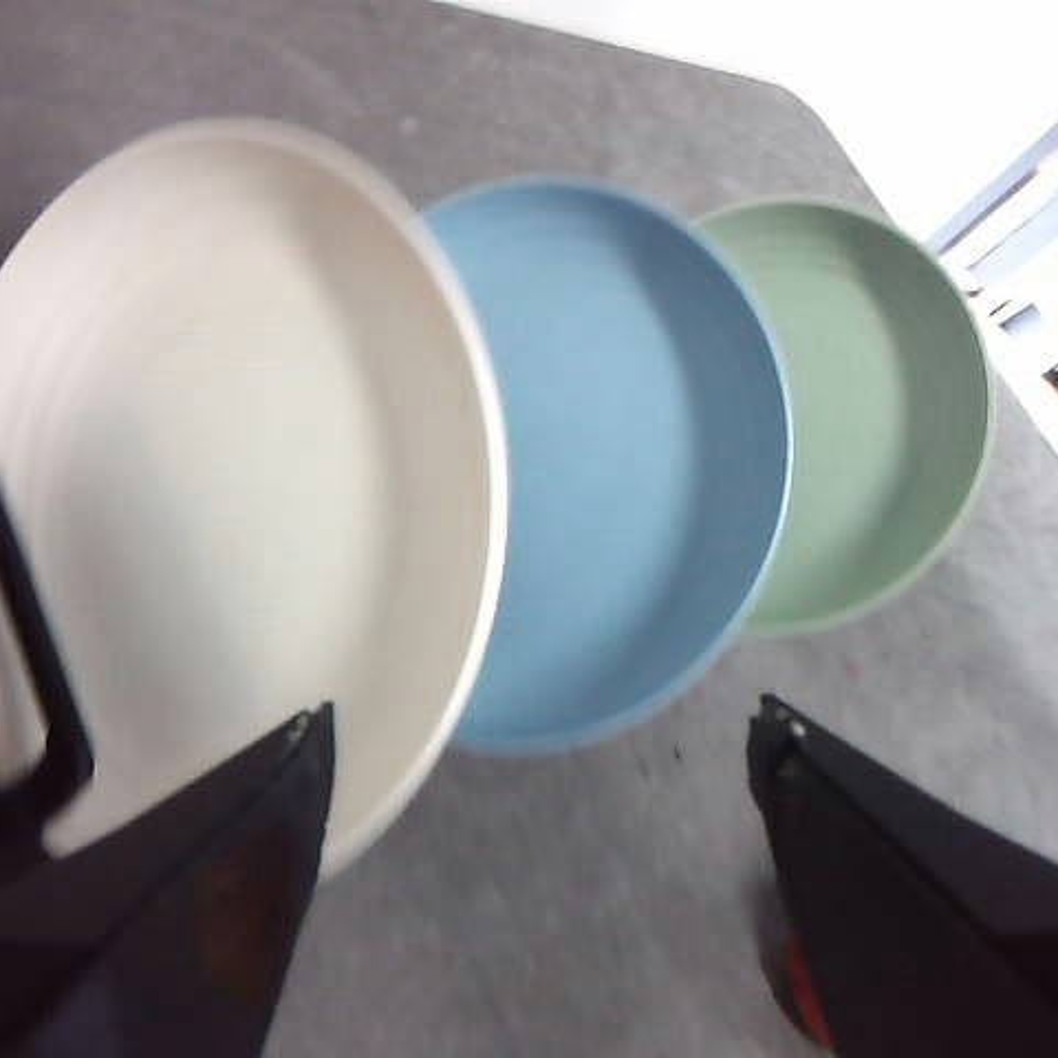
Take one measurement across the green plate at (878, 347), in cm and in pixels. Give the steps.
Physical size ≈ 17.7 cm
Opposite edges: (834, 206), (882, 600)
Apparent size = √((882 - 834)² + (600 - 206)²) = 397 px
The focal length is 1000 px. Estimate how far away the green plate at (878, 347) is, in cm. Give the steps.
Depth = focal length × physical size / apparent size = 1000 × 17.7 / 397 = 44.6 cm
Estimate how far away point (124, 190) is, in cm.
28.5
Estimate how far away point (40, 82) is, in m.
0.473
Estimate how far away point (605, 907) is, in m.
0.401
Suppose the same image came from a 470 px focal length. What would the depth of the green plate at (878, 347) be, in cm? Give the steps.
Depth = focal length × physical size / apparent size = 470 × 17.7 / 397 = 21.0 cm
